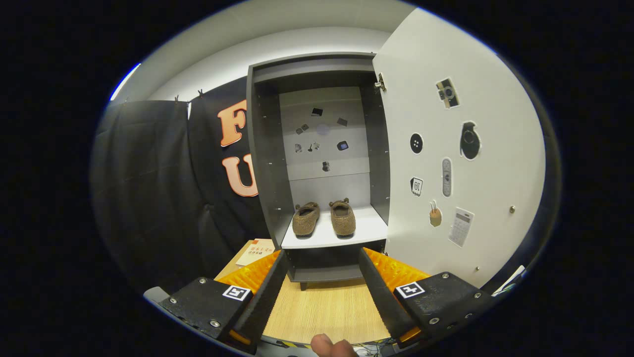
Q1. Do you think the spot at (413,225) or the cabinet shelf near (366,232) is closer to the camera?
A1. spot at (413,225)

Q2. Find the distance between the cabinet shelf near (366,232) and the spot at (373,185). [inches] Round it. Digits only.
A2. 9

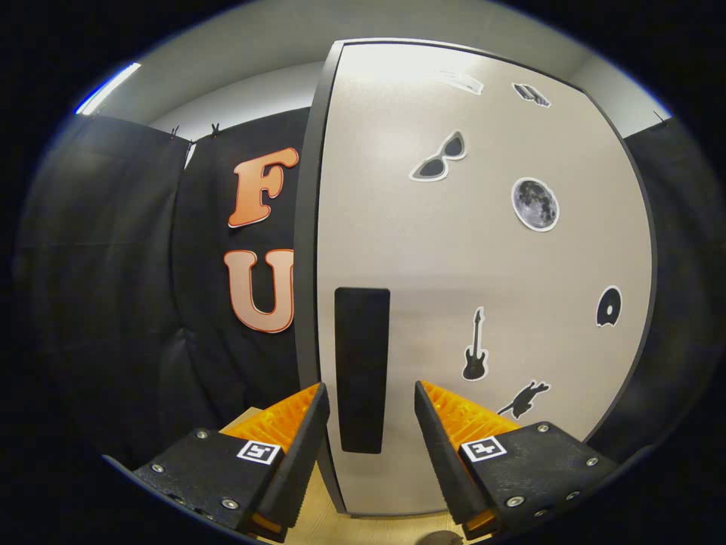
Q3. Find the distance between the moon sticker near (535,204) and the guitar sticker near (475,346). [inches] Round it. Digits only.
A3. 5

